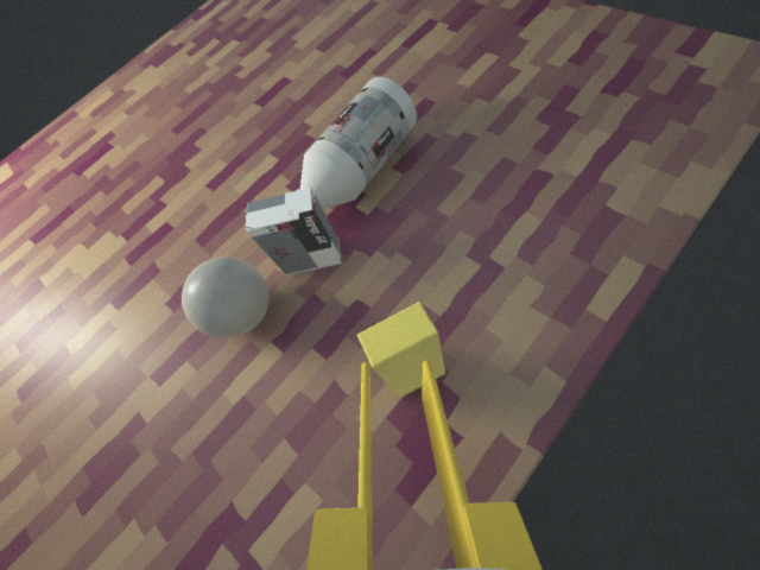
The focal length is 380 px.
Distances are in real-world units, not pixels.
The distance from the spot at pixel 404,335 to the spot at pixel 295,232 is 139 millimetres.
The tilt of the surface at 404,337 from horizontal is 0 deg.
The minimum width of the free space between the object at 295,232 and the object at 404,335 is 110 millimetres.
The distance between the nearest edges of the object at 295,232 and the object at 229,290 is 15 millimetres.
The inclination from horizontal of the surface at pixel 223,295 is 36 deg.
